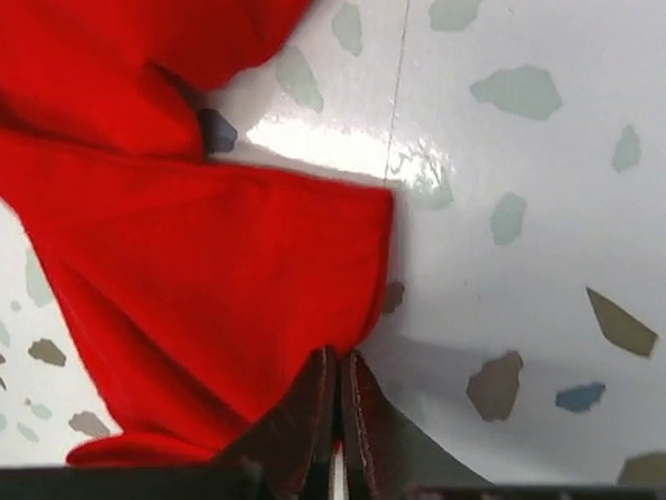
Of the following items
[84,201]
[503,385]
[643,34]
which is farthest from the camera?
[84,201]

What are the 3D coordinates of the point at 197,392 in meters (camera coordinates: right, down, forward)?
(-0.039, 0.041, 0.174)

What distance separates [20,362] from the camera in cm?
22.6

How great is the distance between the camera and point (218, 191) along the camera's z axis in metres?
0.152

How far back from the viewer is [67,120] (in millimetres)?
157

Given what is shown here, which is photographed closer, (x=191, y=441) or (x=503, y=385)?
(x=503, y=385)

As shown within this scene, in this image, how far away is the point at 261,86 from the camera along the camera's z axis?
5.64 inches

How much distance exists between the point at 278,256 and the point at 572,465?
86mm

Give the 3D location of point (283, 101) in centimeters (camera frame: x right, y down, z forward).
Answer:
(-1.1, -3.4, 14.2)

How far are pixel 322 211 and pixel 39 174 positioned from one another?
0.256 feet

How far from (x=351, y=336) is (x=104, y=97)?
8.2 cm

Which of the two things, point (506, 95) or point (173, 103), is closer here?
point (506, 95)

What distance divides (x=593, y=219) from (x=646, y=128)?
0.019 m

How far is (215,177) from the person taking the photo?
0.149 meters

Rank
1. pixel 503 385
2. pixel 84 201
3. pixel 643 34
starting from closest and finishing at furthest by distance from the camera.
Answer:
pixel 643 34 → pixel 503 385 → pixel 84 201

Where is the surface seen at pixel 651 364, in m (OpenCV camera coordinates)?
(0.067, 0.024, 0.124)

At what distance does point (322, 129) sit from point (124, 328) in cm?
8.4

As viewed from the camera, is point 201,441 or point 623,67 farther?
point 201,441

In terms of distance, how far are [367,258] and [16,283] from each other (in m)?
0.136

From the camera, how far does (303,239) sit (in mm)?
147

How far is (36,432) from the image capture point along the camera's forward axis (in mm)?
238

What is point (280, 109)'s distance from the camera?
0.143 m

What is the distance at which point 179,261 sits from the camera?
16.3 cm
